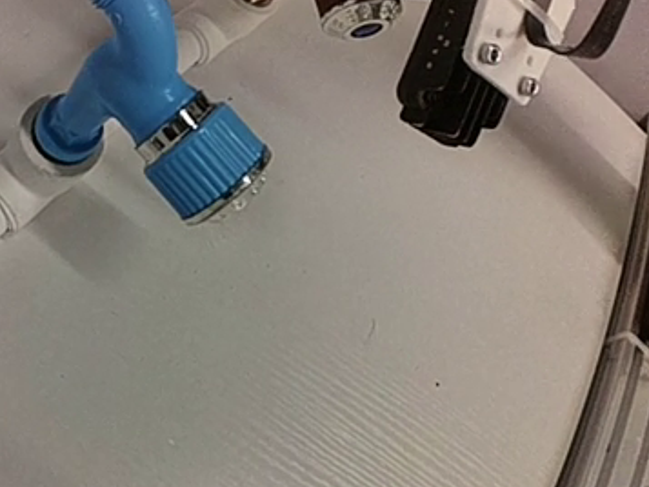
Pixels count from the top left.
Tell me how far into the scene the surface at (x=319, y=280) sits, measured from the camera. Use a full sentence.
In this image, the depth of the surface at (x=319, y=280) is roughly 12.6 in.
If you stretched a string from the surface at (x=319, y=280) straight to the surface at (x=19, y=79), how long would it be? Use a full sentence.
From the surface at (x=319, y=280) to the surface at (x=19, y=79) it is 7.7 in.
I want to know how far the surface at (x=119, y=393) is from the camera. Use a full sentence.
In camera coordinates, the surface at (x=119, y=393) has a depth of 9.9 in.
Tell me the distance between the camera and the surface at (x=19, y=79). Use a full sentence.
Along the camera's viewing axis, the surface at (x=19, y=79) is 11.8 in out.
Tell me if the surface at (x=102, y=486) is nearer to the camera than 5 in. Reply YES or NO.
NO
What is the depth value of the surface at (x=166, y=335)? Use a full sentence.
The range from the camera to the surface at (x=166, y=335) is 10.7 in.
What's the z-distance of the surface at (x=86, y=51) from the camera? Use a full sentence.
From the lens, the surface at (x=86, y=51) is about 12.8 in away.
